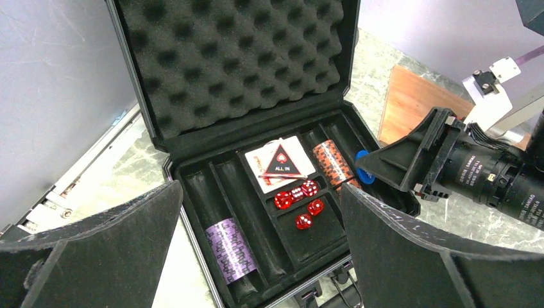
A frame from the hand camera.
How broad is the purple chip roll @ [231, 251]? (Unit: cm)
4 cm
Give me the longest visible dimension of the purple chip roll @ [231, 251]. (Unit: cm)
7 cm
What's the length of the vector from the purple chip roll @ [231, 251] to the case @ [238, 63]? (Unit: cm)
23 cm
